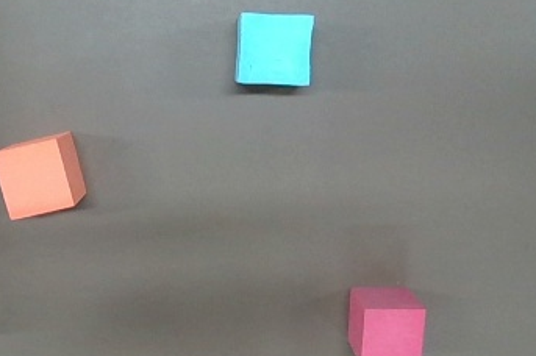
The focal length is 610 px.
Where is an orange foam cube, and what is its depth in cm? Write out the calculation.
Pixel: (41, 180)
Opposite edges: (1, 186), (78, 167)
Apparent size = sqrt((78 - 1)^2 + (186 - 167)^2) = 79 px
Actual size ≈ 7.0 cm
Distance = focal length * actual size / apparent size = 610 * 7.0 / 79 = 54.1 cm
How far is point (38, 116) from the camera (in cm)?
58.1
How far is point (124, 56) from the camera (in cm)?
56.9
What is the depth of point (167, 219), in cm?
60.6
